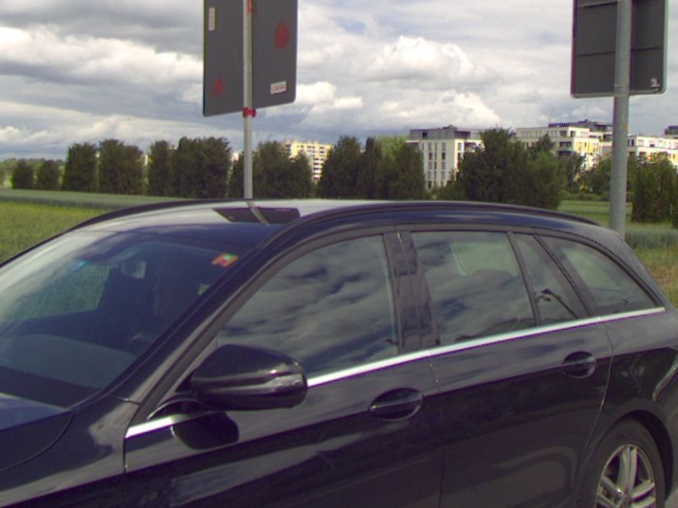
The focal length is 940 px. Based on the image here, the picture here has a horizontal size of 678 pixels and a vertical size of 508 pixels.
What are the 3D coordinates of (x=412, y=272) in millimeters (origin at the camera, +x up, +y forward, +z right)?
(-57, 3171, 237)

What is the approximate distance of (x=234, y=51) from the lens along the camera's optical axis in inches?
249

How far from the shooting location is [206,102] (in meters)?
6.58

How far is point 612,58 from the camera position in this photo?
1135cm

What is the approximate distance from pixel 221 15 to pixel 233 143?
7205 centimetres

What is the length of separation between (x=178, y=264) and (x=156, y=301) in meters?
0.77

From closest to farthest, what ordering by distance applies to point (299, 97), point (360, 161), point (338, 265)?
point (338, 265)
point (299, 97)
point (360, 161)

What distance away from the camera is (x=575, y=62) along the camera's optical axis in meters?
11.6

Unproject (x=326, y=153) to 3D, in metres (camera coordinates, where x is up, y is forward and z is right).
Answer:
(7.02, 67.55, -1.02)

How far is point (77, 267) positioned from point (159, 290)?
0.39 m

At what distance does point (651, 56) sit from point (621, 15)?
573mm

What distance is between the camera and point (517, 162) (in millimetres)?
55569

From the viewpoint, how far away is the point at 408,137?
61891 mm

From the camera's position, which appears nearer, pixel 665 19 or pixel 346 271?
pixel 346 271

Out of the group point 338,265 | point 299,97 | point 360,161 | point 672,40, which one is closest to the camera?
point 338,265

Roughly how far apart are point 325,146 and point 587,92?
5618 cm

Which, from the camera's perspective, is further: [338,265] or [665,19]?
[665,19]

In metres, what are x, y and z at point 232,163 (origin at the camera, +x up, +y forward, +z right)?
(6.96, 74.63, -8.57)

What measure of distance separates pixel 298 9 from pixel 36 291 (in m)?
3.03

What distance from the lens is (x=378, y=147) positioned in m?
64.9

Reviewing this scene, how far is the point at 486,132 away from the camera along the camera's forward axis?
188ft

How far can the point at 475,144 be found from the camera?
187 feet

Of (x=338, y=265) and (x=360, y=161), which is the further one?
(x=360, y=161)
